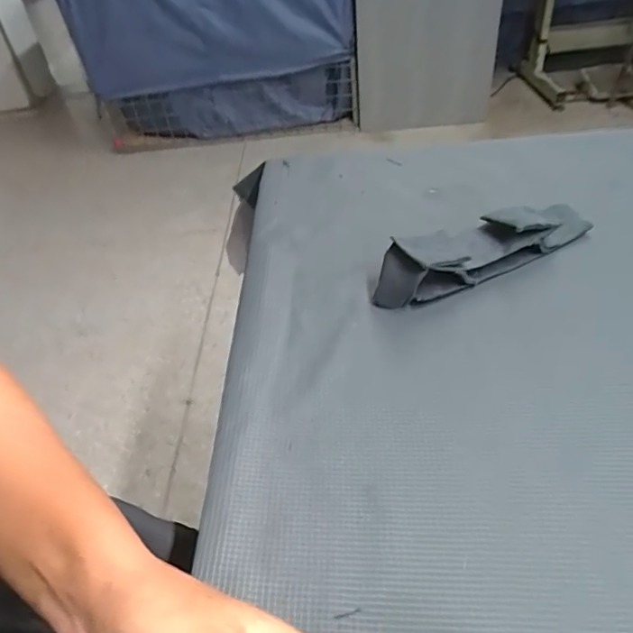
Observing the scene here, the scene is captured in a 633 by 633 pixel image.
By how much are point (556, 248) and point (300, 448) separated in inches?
10.93

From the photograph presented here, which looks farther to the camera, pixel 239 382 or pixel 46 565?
pixel 239 382

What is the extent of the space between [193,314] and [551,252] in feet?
5.33

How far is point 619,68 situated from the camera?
2.08 m

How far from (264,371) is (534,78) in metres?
2.42

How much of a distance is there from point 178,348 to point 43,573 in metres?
1.46

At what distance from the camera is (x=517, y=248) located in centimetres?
41.5

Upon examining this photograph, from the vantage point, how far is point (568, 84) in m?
2.46

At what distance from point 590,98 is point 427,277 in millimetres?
2286

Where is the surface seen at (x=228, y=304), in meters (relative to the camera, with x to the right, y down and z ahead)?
(-0.316, -0.044, 1.847)

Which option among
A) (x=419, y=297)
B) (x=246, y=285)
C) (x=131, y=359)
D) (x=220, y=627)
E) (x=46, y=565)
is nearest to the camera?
(x=220, y=627)

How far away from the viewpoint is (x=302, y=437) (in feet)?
1.08

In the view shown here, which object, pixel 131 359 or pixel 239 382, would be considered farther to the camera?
pixel 131 359

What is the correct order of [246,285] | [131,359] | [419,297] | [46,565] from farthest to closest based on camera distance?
[131,359] > [246,285] > [419,297] > [46,565]

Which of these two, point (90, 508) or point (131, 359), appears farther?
point (131, 359)

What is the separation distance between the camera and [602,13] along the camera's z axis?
223.3 centimetres

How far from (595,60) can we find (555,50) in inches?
7.47

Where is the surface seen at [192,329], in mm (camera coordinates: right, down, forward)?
(-406, 43, 1685)

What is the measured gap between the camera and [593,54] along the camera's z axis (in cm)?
233.1

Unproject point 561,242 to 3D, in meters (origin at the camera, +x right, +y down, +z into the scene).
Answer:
(0.206, -0.062, 0.432)

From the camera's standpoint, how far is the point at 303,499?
313 millimetres

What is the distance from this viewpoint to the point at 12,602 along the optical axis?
10.70 inches

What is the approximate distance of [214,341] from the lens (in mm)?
1643
